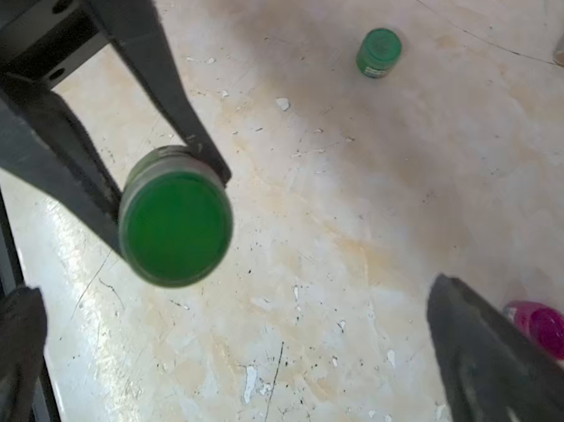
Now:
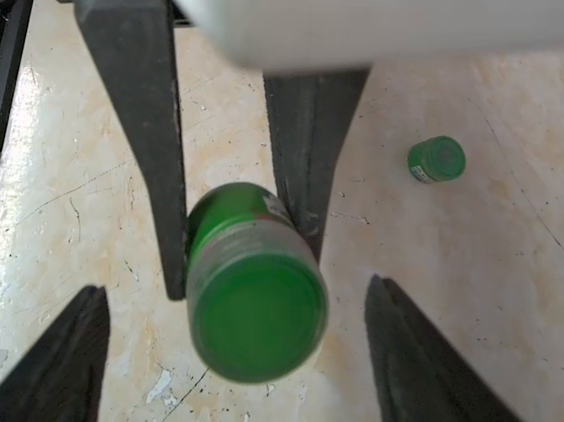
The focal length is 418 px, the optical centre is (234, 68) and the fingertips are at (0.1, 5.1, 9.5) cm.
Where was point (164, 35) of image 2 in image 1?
out of view
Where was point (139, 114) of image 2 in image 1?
[13, 155]
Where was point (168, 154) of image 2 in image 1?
[52, 167]
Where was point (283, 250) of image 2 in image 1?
[164, 170]
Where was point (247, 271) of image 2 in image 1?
[145, 201]
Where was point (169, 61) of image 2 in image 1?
[9, 108]
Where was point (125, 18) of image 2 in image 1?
out of view
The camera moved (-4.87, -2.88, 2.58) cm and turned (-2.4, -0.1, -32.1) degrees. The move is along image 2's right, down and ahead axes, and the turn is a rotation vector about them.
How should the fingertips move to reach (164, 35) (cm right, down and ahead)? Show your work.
Match in image 1: out of view, so can't triangulate
Estimated depth ≈ 9.1 cm
Right of the camera = (x − centre x) × depth / focal length = (164 − 234) × 9.1 / 418 = -1.5 cm
Down from the camera = (y − centre y) × depth / focal length = (35 − 68) × 9.1 / 418 = -0.7 cm
Offset = (right, down, depth) − fingertips = (-1.5, -0.7, 9.1) − (0.1, 5.1, 9.5) = (-1.6, -5.8, -0.4) cm
Between the fingers? no
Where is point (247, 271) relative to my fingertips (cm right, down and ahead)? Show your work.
Match in image 1: (145, 201)
Lens distortion: small
Without the rotation = (145, 201) rotated by (2.4, 0.1, 32.1) degrees = (95, 116)
Disparity in y = 116 − 271 = -155 px
Pixels from centre = 116 − 68 = 48 px
Depth = (focal length × move down − pixels from centre × move ahead) / disparity = (418 × (-2.88) − 48 × 2.58) / (-155) = (-1203.84 − 123.84) / (-155) = -1327.68 / (-155) = 8.6 cm
Right of the camera ≈ 0.3 cm
Down from the camera ≈ 3.9 cm
Offset = (right, down, depth) − fingertips = (0.3, 3.9, 8.6) − (0.1, 5.1, 9.5) = (0.2, -1.2, -0.9) cm
Between the fingers? maybe
